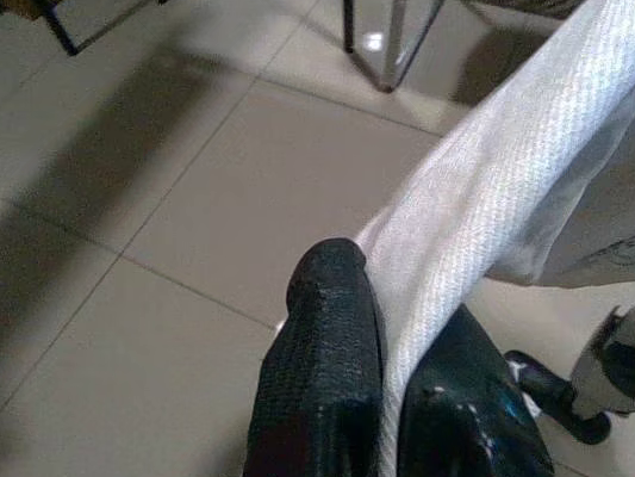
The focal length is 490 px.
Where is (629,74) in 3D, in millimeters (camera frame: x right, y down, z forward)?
(40, -21, 60)

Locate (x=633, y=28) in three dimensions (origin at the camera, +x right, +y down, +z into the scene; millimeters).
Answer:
(40, -27, 59)

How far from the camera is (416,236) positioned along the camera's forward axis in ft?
0.269

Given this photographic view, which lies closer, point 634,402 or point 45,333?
point 634,402

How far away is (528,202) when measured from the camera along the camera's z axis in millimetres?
61

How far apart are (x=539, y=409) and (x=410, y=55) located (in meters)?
0.872

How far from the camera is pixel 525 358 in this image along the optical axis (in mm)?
786

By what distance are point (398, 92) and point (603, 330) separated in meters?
0.794

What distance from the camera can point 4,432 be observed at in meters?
0.859

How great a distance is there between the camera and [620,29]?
5.9 cm

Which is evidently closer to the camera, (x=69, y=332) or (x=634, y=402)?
(x=634, y=402)

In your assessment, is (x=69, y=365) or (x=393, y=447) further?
(x=69, y=365)

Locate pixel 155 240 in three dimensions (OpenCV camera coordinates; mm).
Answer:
(-335, 4, 1000)

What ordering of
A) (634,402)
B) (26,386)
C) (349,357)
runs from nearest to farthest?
(349,357) < (634,402) < (26,386)

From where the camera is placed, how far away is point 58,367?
895 millimetres

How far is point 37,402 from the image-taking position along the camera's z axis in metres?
0.873

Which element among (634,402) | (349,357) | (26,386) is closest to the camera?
(349,357)

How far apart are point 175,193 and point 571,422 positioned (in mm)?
860

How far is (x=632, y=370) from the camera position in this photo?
19.32 inches

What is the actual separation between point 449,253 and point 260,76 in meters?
1.234

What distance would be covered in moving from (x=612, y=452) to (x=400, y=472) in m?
0.908

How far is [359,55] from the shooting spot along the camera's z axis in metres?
1.243

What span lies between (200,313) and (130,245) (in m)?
0.219
